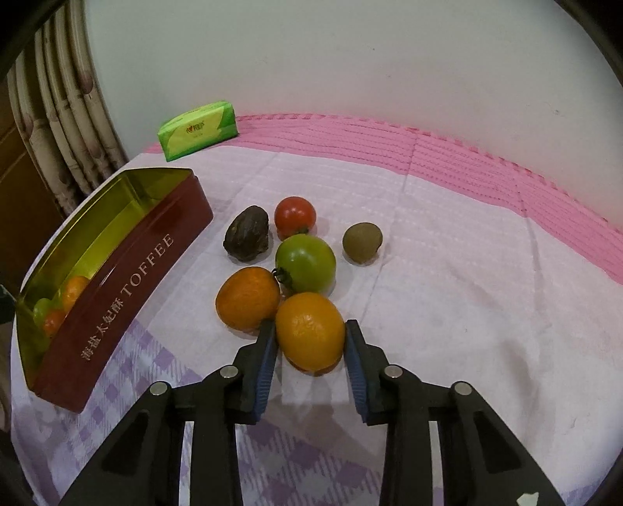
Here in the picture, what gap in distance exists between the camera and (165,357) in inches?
4.88

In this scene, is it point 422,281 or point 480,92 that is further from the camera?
point 480,92

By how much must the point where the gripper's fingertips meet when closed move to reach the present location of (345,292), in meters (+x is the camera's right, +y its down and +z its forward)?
(0.021, -0.019, 0.016)

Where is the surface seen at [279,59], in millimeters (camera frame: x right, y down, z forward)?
(-52, -357, 304)

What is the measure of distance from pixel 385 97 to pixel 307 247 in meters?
0.315

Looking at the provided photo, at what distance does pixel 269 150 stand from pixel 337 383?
0.914 ft

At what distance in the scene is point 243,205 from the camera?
0.694 feet

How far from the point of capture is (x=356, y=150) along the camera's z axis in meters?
0.263

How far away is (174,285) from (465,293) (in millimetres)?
207

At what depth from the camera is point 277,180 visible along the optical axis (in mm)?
233

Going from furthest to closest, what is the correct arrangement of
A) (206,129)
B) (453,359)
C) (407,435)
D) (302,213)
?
(206,129)
(302,213)
(453,359)
(407,435)

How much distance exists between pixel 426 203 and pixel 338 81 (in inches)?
10.60

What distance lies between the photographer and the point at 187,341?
0.431ft

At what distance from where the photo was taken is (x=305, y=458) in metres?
0.087

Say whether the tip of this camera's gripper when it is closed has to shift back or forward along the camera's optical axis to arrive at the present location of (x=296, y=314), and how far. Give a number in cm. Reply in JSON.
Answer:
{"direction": "back", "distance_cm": 2.4}

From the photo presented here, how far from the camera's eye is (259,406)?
0.069m

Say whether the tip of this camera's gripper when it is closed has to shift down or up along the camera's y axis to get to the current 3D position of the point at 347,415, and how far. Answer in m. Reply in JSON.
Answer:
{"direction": "down", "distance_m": 0.038}

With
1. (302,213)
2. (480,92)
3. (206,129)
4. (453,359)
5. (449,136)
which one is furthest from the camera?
(206,129)

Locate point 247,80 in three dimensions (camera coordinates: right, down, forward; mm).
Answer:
(-121, -360, 359)

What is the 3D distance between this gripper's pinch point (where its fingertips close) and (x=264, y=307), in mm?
31

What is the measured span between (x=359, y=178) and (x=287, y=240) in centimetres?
12.9

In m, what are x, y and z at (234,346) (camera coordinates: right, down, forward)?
(-0.043, 0.047, 0.128)

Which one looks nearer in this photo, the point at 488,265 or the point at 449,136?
the point at 488,265

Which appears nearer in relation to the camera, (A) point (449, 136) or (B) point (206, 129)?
(A) point (449, 136)

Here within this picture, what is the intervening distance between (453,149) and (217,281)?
32.7 cm

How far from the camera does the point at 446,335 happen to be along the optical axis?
118 mm

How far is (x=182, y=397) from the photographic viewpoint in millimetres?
66
